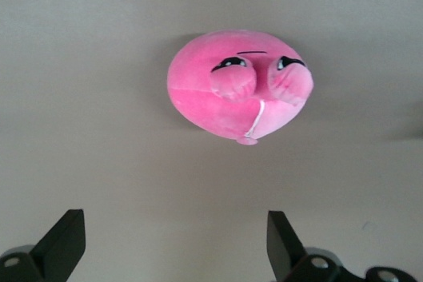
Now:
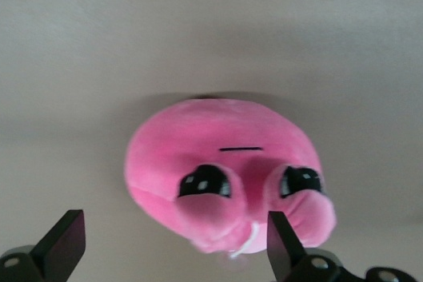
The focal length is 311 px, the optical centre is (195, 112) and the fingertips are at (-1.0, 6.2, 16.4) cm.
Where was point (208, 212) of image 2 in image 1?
[232, 72]
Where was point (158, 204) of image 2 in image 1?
[195, 97]
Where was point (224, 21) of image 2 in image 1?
out of view
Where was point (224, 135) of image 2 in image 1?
[240, 44]
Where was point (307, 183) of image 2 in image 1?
[294, 61]
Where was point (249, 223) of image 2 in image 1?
[257, 100]
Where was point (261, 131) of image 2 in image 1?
[266, 43]
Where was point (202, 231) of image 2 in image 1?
[229, 84]
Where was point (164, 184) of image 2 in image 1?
[199, 80]
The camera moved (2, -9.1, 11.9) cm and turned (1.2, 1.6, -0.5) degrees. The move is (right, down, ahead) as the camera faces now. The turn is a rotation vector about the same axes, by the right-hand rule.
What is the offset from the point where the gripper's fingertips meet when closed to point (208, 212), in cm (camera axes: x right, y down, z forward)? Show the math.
In image 1: (232, 72)
Lens distortion: small
Corrected for the turn = (232, 72) rotated by (-1.2, -1.6, 0.5) degrees = (223, 79)
Disparity in y = 79 - 212 = -133 px
Pixels from centre = 79 - 112 = -33 px
Depth = (focal length · move down - pixels from centre · move ahead) / disparity = (311 · (-9.1) - (-33) · 11.9) / (-133) = (-2830.1 - (-392.7)) / (-133) = -2437.4 / (-133) = 18.3 cm
Right of the camera = (x - centre x) · depth / focal length = (208 - 195) · 18.3 / 311 = 0.8 cm
Down from the camera = (y - centre y) · depth / focal length = (212 - 112) · 18.3 / 311 = 5.9 cm
From the fingertips = (right, down, depth) - fingertips = (0.8, 5.9, 18.3) - (-1.0, 6.2, 16.4) = (1.8, -0.3, 1.9) cm
If I closed now, would that point be between the fingertips? no
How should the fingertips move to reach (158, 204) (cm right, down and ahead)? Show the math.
In image 1: (195, 97)
Lens distortion: small
Corrected for the turn = (195, 97) rotated by (-1.2, -1.6, 0.5) degrees = (186, 103)
Disparity in y = 103 - 204 = -101 px
Pixels from centre = 103 - 112 = -9 px
Depth = (focal length · move down - pixels from centre · move ahead) / disparity = (311 · (-9.1) - (-9) · 11.9) / (-101) = (-2830.1 - (-107.1)) / (-101) = -2723 / (-101) = 27.0 cm
Right of the camera = (x - centre x) · depth / focal length = (158 - 195) · 27.0 / 311 = -3.2 cm
Down from the camera = (y - centre y) · depth / focal length = (204 - 112) · 27.0 / 311 = 8.0 cm
From the fingertips = (right, down, depth) - fingertips = (-3.2, 8.0, 27.0) - (-1.0, 6.2, 16.4) = (-2.2, 1.8, 10.6) cm
If I closed now, would that point be between the fingertips? no
